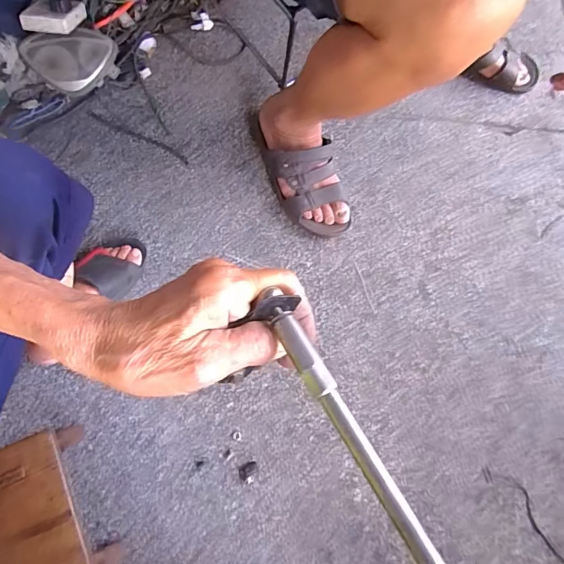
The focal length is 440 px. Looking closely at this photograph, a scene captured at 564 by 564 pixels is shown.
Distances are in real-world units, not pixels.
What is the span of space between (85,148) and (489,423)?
0.845 meters

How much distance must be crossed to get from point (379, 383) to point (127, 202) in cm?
53.4

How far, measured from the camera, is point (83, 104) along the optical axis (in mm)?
783

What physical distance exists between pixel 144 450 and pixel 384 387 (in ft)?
1.293

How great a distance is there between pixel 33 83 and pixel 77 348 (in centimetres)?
77.8

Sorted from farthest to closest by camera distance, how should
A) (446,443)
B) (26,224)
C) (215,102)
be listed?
(215,102) → (446,443) → (26,224)

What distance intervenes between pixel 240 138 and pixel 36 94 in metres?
0.407

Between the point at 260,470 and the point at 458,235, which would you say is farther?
the point at 458,235

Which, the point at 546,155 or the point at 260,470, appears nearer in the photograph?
the point at 260,470

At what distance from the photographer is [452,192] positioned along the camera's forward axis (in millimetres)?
855

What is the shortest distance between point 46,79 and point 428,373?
86.4cm

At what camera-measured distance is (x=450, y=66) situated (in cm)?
41.9

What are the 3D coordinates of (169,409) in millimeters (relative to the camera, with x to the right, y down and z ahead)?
(-182, 200, 687)

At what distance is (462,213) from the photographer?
0.849 metres

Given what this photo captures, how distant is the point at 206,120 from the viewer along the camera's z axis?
812mm

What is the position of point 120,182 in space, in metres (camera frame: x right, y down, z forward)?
(-0.302, -0.185, 0.767)

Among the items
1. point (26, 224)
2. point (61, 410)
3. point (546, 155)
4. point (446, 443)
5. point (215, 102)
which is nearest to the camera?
point (26, 224)

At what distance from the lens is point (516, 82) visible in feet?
3.018

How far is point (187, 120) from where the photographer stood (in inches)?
31.92

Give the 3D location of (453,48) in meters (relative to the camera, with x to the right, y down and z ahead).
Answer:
(0.150, -0.210, 0.400)

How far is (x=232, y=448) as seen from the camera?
0.686 m

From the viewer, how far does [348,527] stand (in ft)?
2.252
